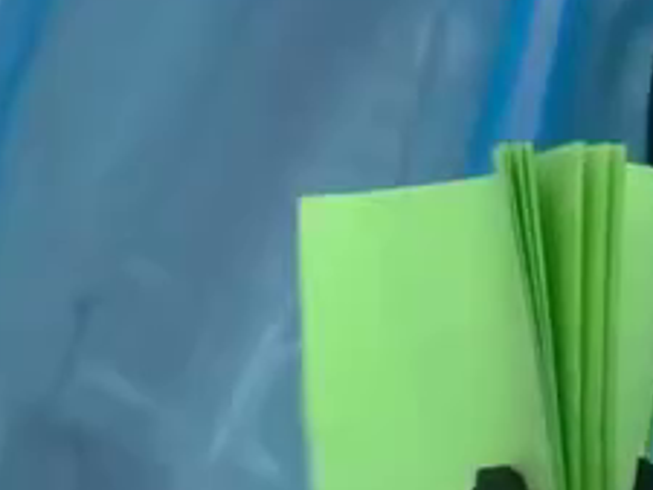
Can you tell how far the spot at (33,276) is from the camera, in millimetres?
around 219 millimetres
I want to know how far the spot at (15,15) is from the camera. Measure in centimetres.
around 23.8 centimetres
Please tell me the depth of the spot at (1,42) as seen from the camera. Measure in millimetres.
around 236 millimetres
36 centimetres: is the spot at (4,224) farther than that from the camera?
no
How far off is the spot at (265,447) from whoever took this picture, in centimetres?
around 19.4 centimetres
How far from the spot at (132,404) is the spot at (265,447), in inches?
around 1.2 inches
